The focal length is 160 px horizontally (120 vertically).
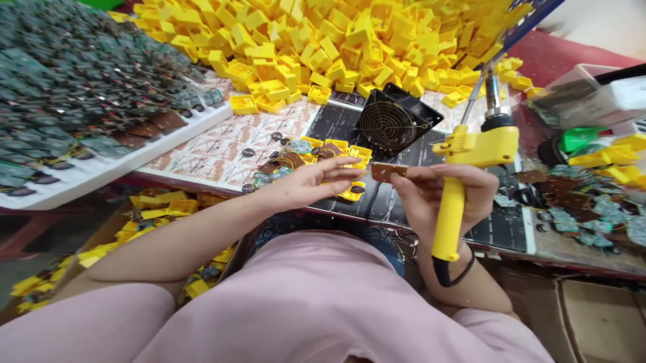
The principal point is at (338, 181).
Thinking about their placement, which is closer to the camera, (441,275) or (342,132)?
(441,275)

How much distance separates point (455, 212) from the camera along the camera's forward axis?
13.3 centimetres

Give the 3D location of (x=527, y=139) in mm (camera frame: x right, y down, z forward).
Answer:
(501, -147, 421)

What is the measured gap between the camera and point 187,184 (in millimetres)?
267

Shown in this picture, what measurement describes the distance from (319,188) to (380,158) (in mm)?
209

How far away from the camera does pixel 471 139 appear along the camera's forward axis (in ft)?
0.420

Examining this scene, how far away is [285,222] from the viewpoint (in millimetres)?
419

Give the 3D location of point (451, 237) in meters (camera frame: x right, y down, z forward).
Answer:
(0.094, 0.062, 0.131)

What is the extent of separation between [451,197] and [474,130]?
16.78 inches

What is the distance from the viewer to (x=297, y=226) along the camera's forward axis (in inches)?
16.29

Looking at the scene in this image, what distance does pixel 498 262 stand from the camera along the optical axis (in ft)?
2.185

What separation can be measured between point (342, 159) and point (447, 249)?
0.154 m

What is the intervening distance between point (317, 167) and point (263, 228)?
0.362 metres

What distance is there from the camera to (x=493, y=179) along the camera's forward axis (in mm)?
118

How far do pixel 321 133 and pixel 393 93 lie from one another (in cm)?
15.7

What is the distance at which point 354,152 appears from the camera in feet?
1.021

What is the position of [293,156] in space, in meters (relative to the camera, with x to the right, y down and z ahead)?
(-0.075, -0.055, 0.269)

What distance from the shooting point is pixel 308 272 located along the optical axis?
188mm

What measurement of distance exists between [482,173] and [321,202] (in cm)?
22.1
